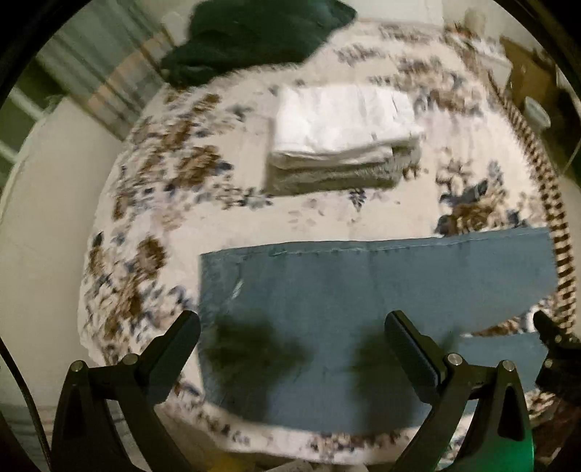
What's the depth of point (360,180) in this frame in millimeters? -> 417 millimetres
For the log: distance between point (345,143) and point (277,320) in millimeters? -> 334 millimetres
Quick one: depth of point (220,358) in millimeters? -> 405 millimetres
What is the depth value of point (277,320) in millimeters? -> 394 millimetres
Give me the depth of point (345,143). Use millimeters. -> 336 millimetres
Point (304,262) is how far from the camera in millimeters? -> 412 millimetres
Distance from camera to point (470,351): does it exceed 120 millimetres? Answer yes or no. -> Yes
